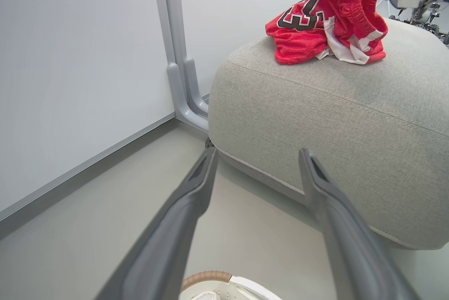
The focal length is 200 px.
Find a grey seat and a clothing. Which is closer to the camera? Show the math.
Grey seat: at (360, 137), depth ≈ 32.0 cm
Clothing: at (311, 37), depth ≈ 35.9 cm
Compare the depths: 32.0 < 35.9
Closer: grey seat
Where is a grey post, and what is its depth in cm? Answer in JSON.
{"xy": [181, 71], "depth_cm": 64.6}
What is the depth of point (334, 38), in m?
0.359
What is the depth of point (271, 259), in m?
0.435
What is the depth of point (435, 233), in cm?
33.0
